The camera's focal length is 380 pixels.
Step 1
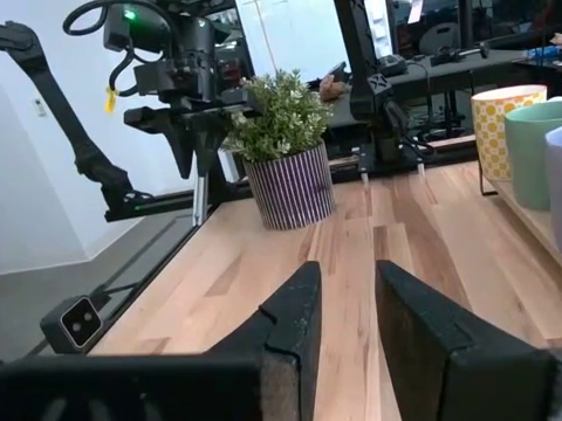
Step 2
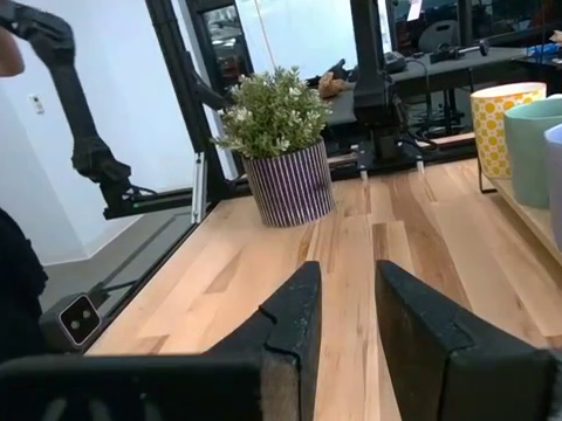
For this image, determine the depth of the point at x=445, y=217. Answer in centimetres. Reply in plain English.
I'd say 50.0 cm.
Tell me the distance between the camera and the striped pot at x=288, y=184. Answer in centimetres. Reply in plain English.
The camera is 57.5 cm from the striped pot at x=288, y=184.
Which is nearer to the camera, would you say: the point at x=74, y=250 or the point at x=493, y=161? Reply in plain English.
The point at x=493, y=161, by the look of it.
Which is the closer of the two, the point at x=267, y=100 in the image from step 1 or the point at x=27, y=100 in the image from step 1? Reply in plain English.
Pretty sure it's the point at x=267, y=100 in the image from step 1.
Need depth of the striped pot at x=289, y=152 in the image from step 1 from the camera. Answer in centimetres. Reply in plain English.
Estimated at 55.7 cm.
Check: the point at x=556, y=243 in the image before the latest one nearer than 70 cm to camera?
Yes.
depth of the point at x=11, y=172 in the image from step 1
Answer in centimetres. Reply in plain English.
Close to 251.9 cm.
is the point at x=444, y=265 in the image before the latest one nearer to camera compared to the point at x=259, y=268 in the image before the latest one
Yes.
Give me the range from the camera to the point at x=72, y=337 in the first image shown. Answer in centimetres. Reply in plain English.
Maybe 41.7 cm.
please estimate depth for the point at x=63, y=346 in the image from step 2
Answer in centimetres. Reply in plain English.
41.8 cm.
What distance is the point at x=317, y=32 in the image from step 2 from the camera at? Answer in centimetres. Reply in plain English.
Roughly 276.6 cm from the viewpoint.
